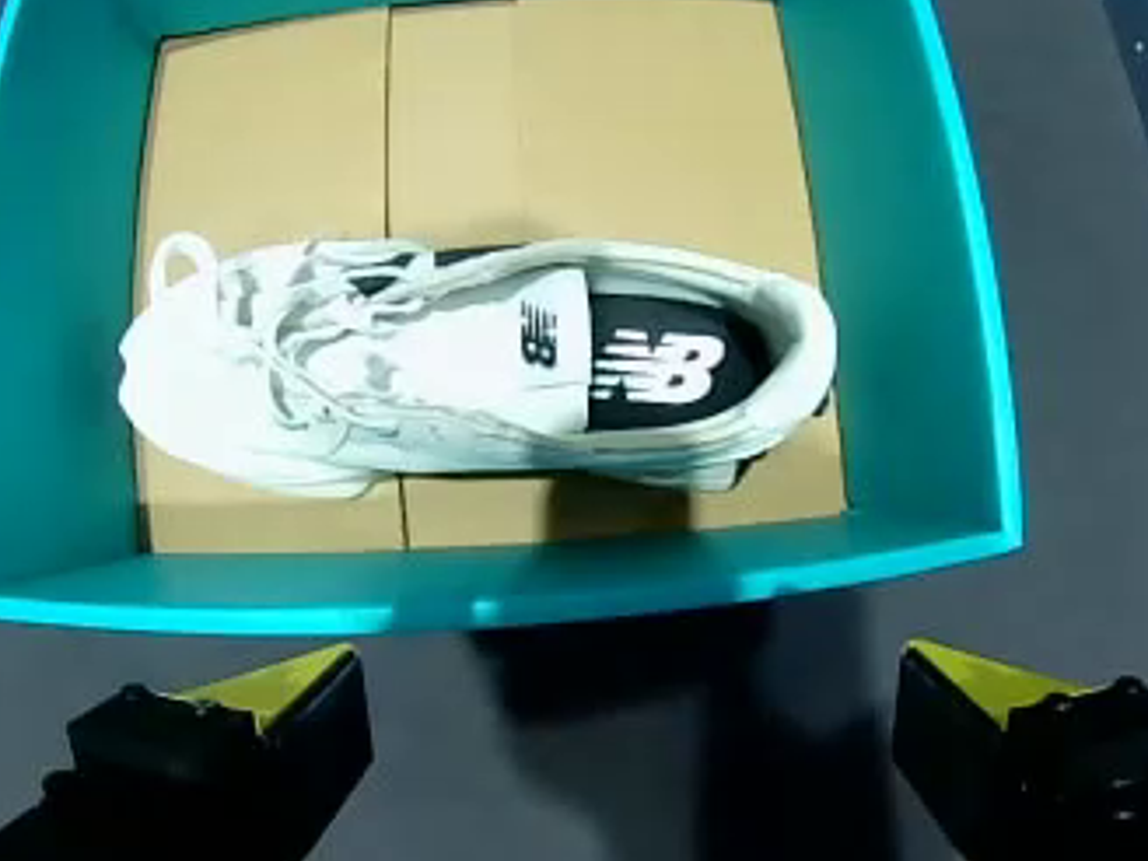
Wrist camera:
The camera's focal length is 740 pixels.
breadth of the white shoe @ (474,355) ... 7.4cm
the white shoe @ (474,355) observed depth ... 24.0cm
